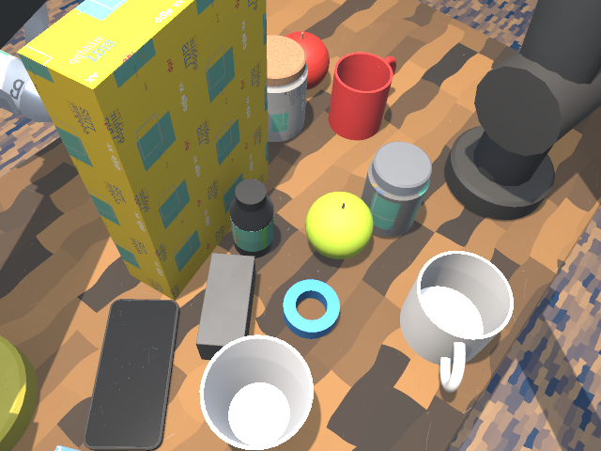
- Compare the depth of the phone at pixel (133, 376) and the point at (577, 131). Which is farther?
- The point at (577, 131).
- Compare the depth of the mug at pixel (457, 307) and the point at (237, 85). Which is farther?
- The mug at pixel (457, 307).
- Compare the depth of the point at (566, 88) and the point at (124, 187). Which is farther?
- The point at (566, 88).
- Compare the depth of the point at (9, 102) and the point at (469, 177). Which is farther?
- The point at (469, 177).
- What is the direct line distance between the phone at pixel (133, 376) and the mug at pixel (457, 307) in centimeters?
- 32.9 cm.
